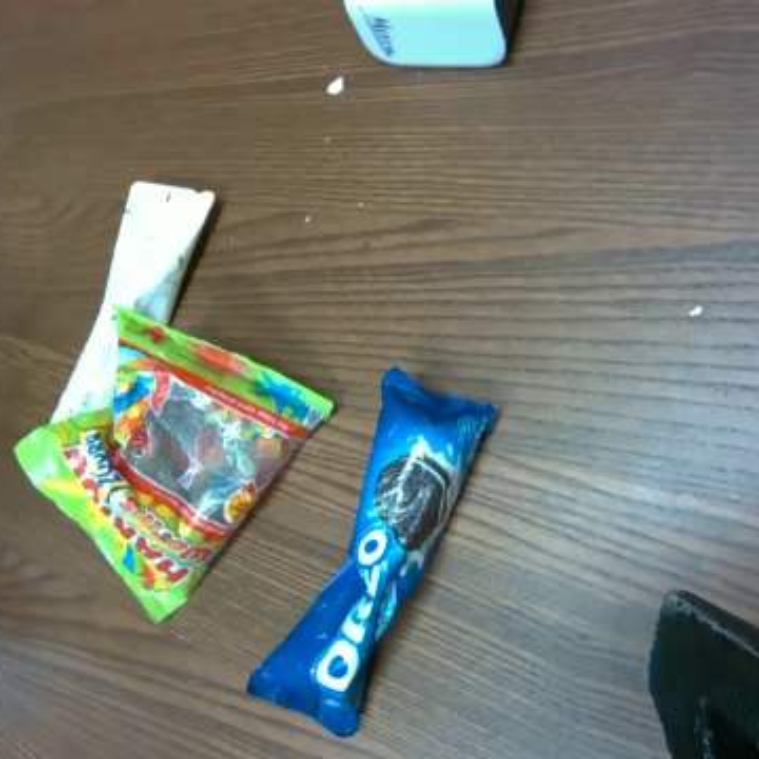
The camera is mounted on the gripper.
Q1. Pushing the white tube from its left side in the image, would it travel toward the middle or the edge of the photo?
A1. The middle

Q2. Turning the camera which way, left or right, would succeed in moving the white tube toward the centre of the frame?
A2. Left

